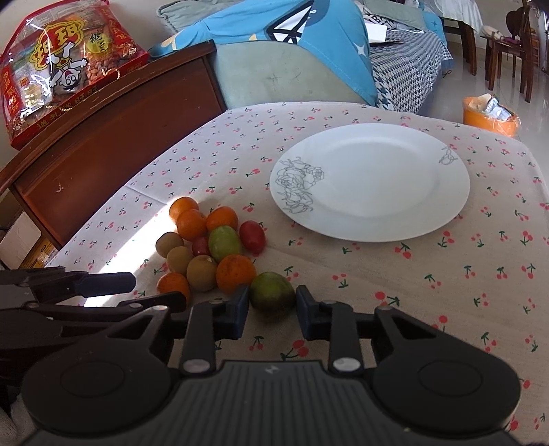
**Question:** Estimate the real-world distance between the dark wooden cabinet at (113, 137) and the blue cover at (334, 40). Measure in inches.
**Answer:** 15.4 inches

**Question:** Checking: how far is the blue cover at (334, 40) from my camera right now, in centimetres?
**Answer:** 29.8 centimetres

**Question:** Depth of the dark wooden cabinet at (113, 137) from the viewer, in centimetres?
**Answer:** 35.6 centimetres

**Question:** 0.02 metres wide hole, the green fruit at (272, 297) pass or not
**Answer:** No

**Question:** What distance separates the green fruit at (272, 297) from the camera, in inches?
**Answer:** 6.0 inches

